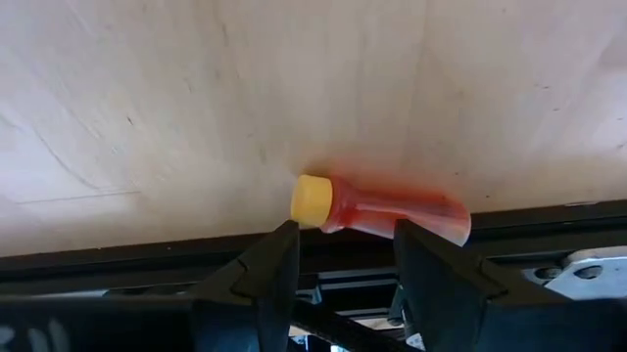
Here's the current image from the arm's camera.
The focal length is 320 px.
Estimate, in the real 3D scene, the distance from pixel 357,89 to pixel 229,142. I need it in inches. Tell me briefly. Pixel 229,142 lies at a distance from pixel 357,89 of about 1.6 inches.
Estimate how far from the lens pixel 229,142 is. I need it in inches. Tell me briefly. The camera is separated from pixel 229,142 by 3.9 inches.
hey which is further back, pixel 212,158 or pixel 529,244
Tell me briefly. From the camera's viewpoint, the farther of pixel 212,158 and pixel 529,244 is pixel 529,244.
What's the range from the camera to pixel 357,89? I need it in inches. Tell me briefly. Relative to the camera, pixel 357,89 sits at a depth of 3.4 inches.
